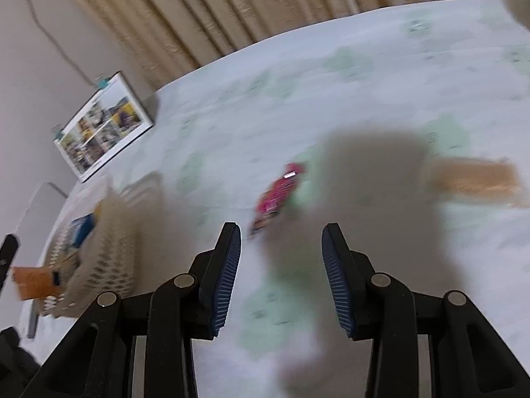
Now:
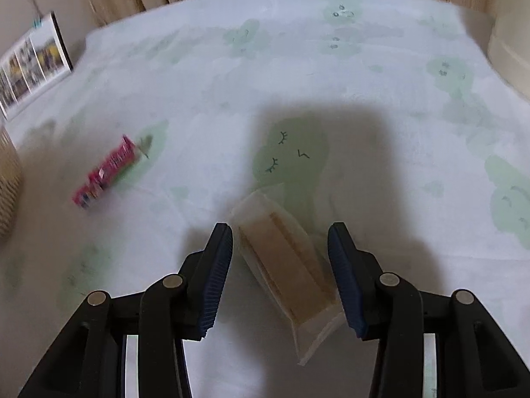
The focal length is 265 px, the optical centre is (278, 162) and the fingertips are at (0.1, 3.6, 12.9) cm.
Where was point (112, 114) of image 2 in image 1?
[239, 153]
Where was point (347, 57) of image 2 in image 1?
[445, 64]
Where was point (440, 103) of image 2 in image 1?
[525, 84]
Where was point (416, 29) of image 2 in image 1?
[479, 27]
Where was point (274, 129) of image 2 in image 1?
[422, 133]
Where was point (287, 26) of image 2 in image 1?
[377, 47]
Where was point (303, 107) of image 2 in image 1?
[435, 111]
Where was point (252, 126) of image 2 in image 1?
[402, 134]
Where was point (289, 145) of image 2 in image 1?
[440, 141]
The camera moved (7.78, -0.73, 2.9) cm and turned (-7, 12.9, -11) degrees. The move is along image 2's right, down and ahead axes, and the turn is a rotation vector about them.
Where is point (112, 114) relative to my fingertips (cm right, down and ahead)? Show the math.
In image 1: (239, 153)
Lens distortion: too large to triangulate
Depth by eye ≈ 23.8 cm
Right of the camera ≈ -17.7 cm
Down from the camera ≈ -5.1 cm
From the fingertips = (right, down, depth) - fingertips = (-17.7, -5.1, 23.8) - (0.1, 3.6, 12.9) = (-17.8, -8.7, 10.9) cm
If I closed now, would that point be between the fingertips? no
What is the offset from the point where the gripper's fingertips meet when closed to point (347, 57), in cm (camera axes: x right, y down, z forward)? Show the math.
In image 1: (445, 64)
Lens distortion: too large to triangulate
Depth by eye ≈ 21.5 cm
Right of the camera ≈ 6.1 cm
Down from the camera ≈ -9.3 cm
From the fingertips = (right, down, depth) - fingertips = (6.1, -9.3, 21.5) - (0.1, 3.6, 12.9) = (6.0, -12.9, 8.6) cm
If I closed now, would that point be between the fingertips? no
